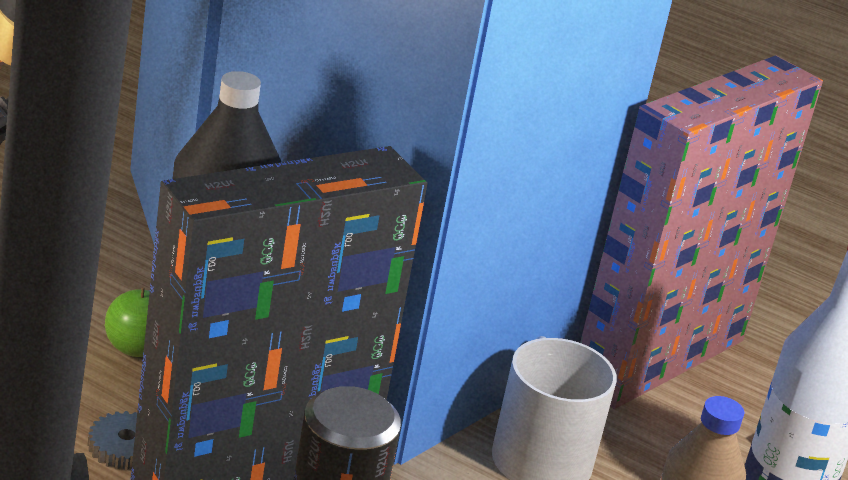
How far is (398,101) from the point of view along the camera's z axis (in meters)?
1.451

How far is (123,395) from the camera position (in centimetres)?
160.7

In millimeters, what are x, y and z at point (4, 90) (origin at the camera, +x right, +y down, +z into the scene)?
(-443, -158, 2007)

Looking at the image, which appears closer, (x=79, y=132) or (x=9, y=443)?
(x=79, y=132)

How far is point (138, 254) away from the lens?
178.9 cm

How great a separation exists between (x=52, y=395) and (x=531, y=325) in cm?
58.9

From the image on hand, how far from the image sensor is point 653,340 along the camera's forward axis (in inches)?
66.53

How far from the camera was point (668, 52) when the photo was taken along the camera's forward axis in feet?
7.709

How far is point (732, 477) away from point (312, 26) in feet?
1.555

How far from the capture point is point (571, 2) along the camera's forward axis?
4.736 ft

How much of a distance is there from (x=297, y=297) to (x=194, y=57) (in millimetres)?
301

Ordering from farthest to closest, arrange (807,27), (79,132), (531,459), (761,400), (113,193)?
(807,27), (113,193), (761,400), (531,459), (79,132)

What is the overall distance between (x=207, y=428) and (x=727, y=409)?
390 mm

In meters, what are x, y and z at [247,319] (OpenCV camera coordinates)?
(-0.129, 0.058, 1.393)

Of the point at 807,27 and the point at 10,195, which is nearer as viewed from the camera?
the point at 10,195

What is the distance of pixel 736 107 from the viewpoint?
160.5 centimetres

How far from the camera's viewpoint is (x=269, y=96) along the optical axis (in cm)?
154.9

